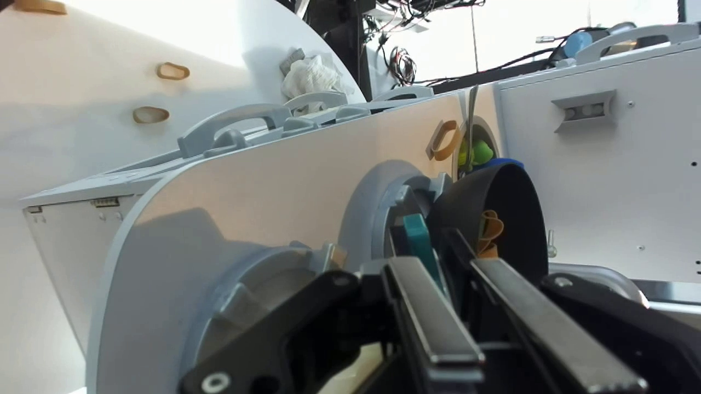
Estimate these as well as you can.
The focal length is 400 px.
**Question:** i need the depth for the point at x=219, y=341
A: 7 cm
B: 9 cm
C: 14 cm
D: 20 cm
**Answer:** D

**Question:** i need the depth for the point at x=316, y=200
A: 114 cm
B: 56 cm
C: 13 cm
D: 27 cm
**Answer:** D

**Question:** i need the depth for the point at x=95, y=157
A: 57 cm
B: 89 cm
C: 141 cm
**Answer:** A

